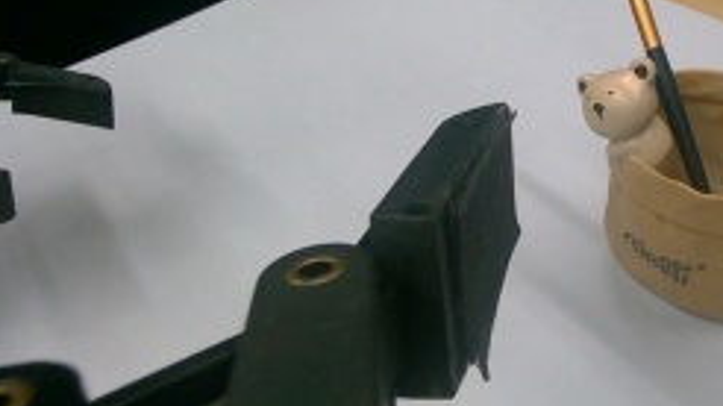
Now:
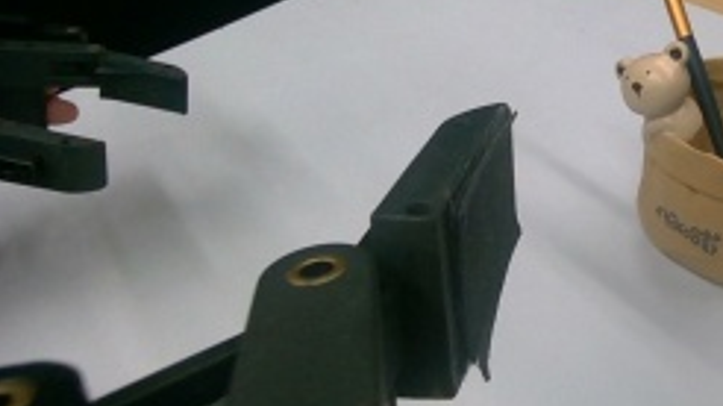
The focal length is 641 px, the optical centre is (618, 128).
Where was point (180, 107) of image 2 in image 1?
[105, 121]
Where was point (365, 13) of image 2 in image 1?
[324, 9]
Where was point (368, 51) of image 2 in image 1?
[326, 51]
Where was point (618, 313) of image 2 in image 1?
[584, 345]
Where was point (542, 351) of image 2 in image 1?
[501, 389]
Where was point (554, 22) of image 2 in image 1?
[522, 19]
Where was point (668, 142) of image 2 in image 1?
[634, 167]
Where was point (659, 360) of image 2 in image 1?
[627, 398]
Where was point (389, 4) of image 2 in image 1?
out of view
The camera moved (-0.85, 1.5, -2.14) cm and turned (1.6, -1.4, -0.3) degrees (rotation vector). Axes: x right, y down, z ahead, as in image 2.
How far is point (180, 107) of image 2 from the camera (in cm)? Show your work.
In image 1: (105, 121)
Lens distortion: small
Without the rotation = (105, 121) rotated by (-1.6, 1.4, 0.3) degrees = (130, 136)
Shift in x = 130 - 180 = -50 px
Pixels from centre = 130 - 618 = -488 px
Depth = (focal length * move right - pixels from centre * move ahead) / shift = (641 * (-0.85) - (-488) * (-2.14)) / (-50) = (-544.85 - 1044.32) / (-50) = -1589.17 / (-50) = 31.8 cm
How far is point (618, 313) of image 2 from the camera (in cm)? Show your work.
In image 1: (584, 345)
Lens distortion: small
Without the rotation = (584, 345) rotated by (-1.6, 1.4, 0.3) degrees = (598, 365)
Shift in y = 365 - 313 = 52 px
Pixels from centre = 365 - 128 = 237 px
Depth = (focal length * move down - pixels from centre * move ahead) / shift = (641 * 1.5 - 237 * (-2.14)) / 52 = (961.5 - (-507.18)) / 52 = 1468.68 / 52 = 28.2 cm
